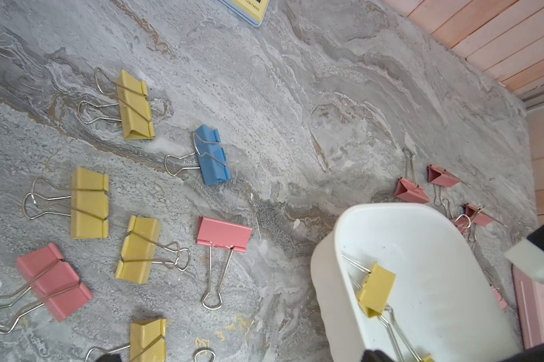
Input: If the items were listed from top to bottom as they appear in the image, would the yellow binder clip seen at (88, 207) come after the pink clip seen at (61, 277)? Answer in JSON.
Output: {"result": "no"}
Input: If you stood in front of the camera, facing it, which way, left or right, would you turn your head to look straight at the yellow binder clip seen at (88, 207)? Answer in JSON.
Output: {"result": "right"}
